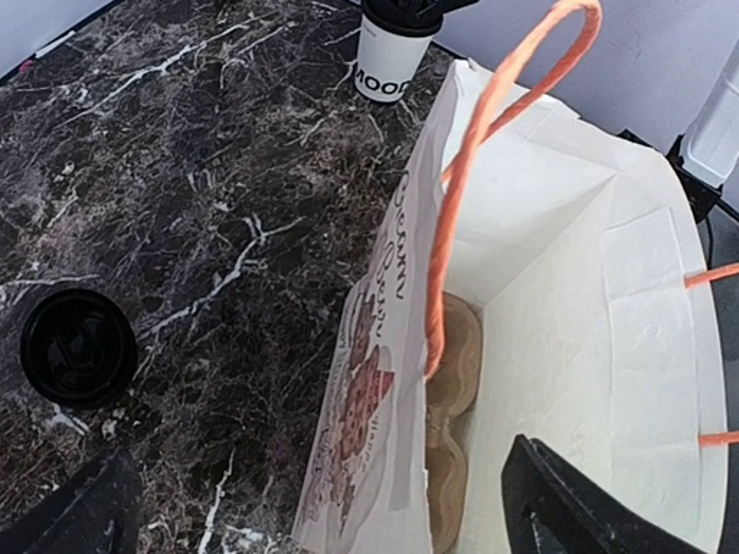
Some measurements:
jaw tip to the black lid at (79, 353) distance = 30.9 centimeters
